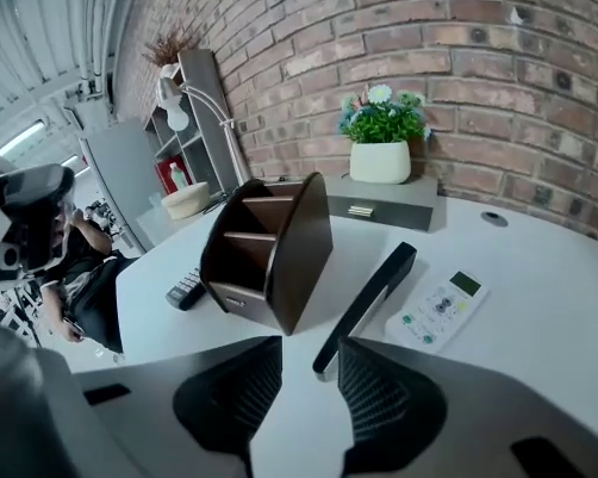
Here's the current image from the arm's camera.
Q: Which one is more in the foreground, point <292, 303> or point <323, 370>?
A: Comparing point <292, 303> with point <323, 370>, the nearer to the camera is point <323, 370>.
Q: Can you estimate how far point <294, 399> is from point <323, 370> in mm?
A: The distance of point <323, 370> from point <294, 399> is about 39 mm.
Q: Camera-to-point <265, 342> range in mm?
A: The distance from the camera to point <265, 342> is 98 mm.
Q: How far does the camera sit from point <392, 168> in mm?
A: Relative to the camera, point <392, 168> sits at a depth of 309 mm.
